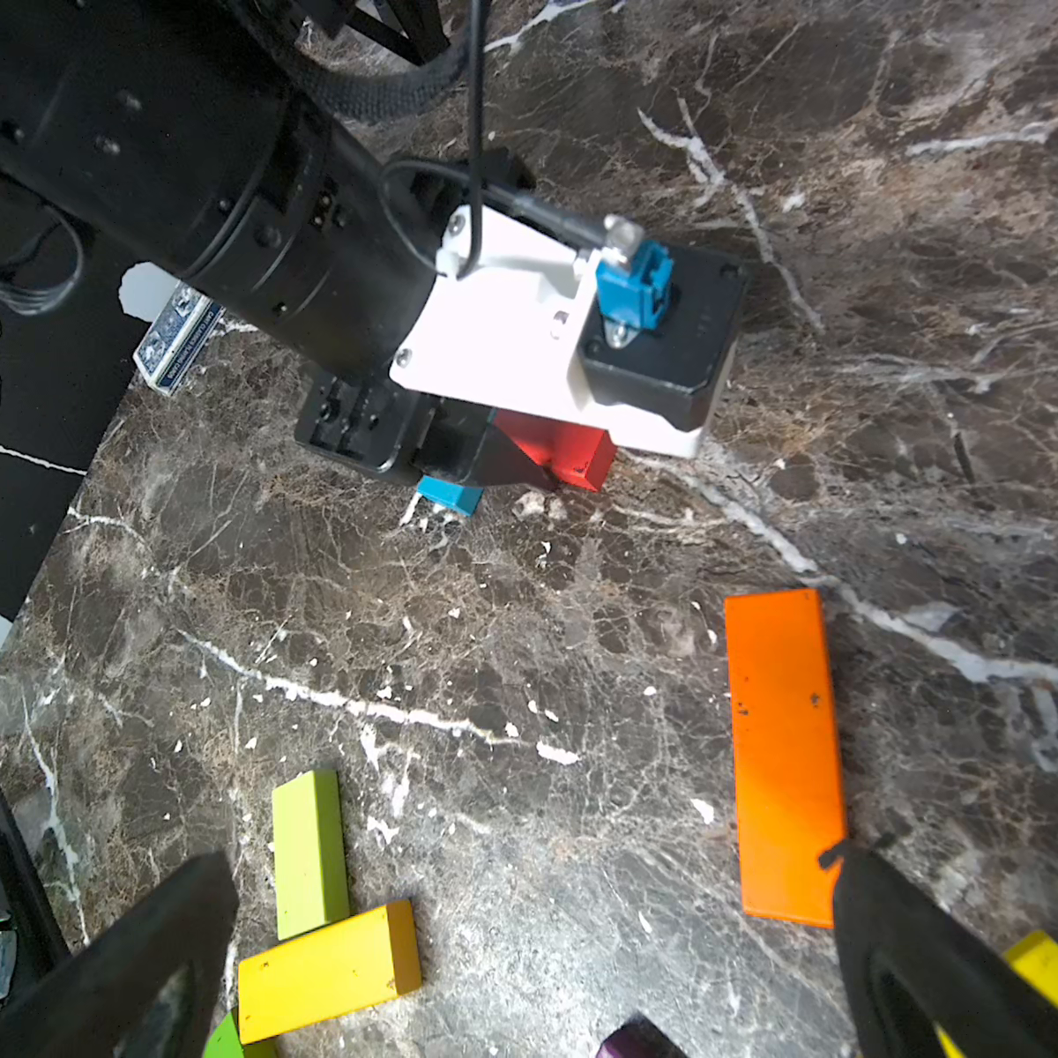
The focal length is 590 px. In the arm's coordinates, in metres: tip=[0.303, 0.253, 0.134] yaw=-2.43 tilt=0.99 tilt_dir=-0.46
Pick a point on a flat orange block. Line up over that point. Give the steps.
Flat orange block: pixel (781, 750)
Where the gripper would land: (718, 856)
Gap right in the picture ≈ 0.026 m
Gap up in the picture ≈ 0.029 m
Picture right, in the arm's axes = (cos(yaw), sin(yaw)) = (cos(-2.43), sin(-2.43)) = (-0.757, -0.653)
Picture up, in the arm's axes = (-sin(yaw), cos(yaw)) = (0.653, -0.757)
Move = gap right × picture right + gap up × picture up = 0.026 × (-0.757, -0.653) + 0.029 × (0.653, -0.757) = (-0.001, -0.039) m
New position = tip + move = (0.303, 0.253) + (-0.001, -0.039) = (0.302, 0.214) m
Distance to move = √((-0.001)² + (-0.039)²) = 0.039 m
Already lined up (within 0.02 m)? 0.039 ≥ 0.02, so no
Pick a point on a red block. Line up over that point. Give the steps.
Red block: pixel (567, 448)
Where the gripper would land: (718, 856)
Gap right in the picture ≈ -0.040 m
Gap up in the picture ≈ 0.144 m
Picture right, in the arm's axes = (cos(yaw), sin(yaw)) = (cos(-2.43), sin(-2.43)) = (-0.757, -0.653)
Picture up, in the arm's axes = (-sin(yaw), cos(yaw)) = (0.653, -0.757)
Move = gap right × picture right + gap up × picture up = -0.040 × (-0.757, -0.653) + 0.144 × (0.653, -0.757) = (0.124, -0.083) m
New position = tip + move = (0.303, 0.253) + (0.124, -0.083) = (0.427, 0.170) m
Distance to move = √(0.124² + (-0.083)²) = 0.149 m
Already lined up (within 0.02 m)? 0.149 ≥ 0.02, so no
